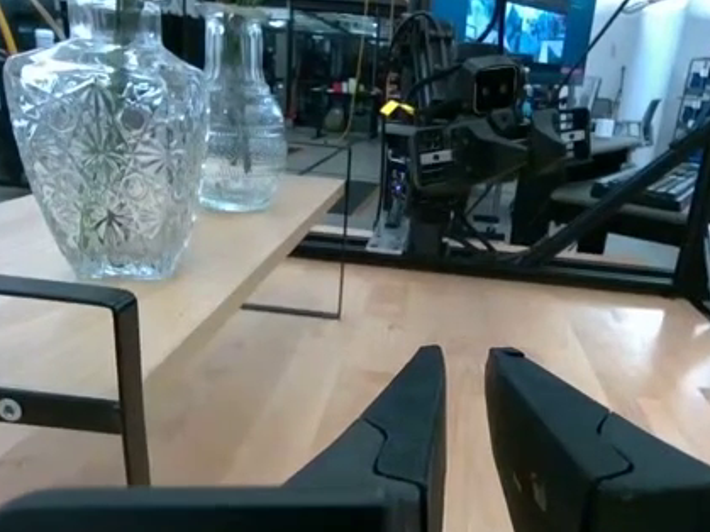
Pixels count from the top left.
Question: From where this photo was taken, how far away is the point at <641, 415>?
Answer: From the viewpoint of this photo, the point at <641, 415> is 44.6 cm away.

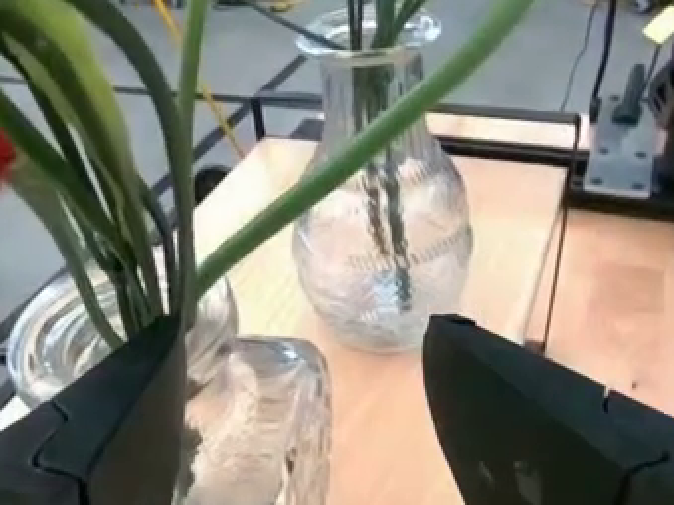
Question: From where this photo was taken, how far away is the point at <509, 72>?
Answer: From the viewpoint of this photo, the point at <509, 72> is 277.1 cm away.

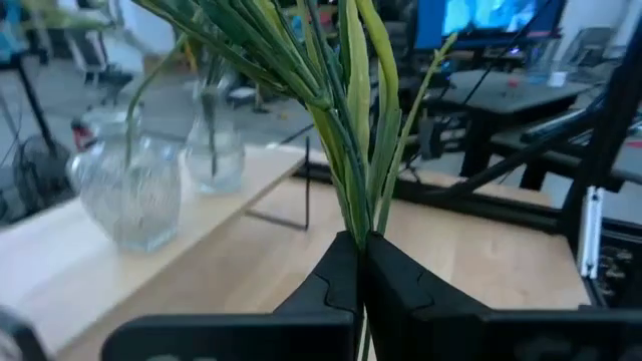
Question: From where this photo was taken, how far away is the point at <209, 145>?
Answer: From the viewpoint of this photo, the point at <209, 145> is 39.2 cm away.

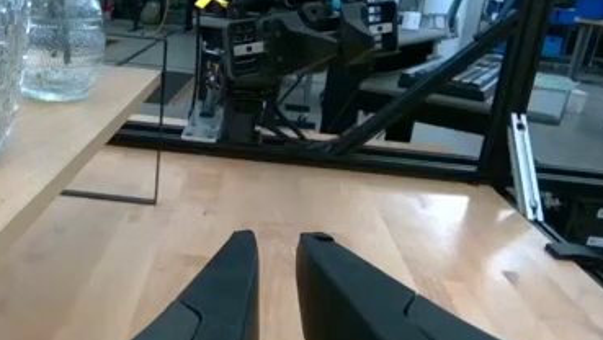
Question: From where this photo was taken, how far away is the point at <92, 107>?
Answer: From the viewpoint of this photo, the point at <92, 107> is 36.8 cm away.

